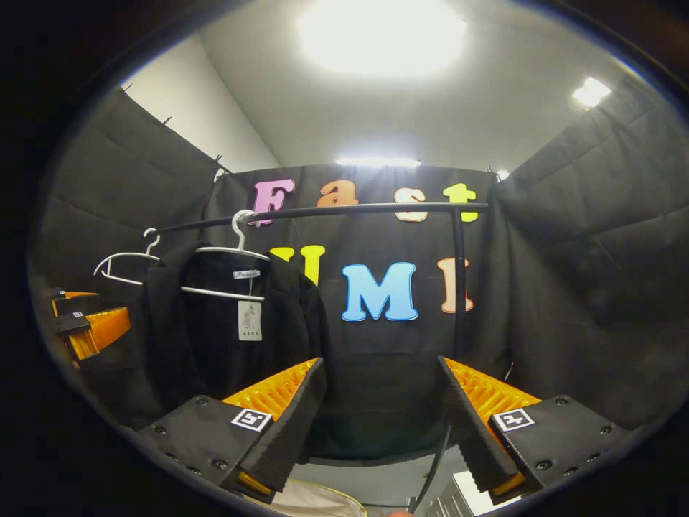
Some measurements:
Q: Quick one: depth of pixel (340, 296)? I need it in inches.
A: Roughly 41 inches
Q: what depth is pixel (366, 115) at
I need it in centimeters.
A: Roughly 210 centimeters
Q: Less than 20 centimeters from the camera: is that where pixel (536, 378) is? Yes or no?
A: No
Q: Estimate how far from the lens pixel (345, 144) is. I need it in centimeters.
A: Roughly 258 centimeters
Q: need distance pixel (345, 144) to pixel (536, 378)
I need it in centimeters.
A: Roughly 307 centimeters
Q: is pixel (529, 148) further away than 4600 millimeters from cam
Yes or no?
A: No
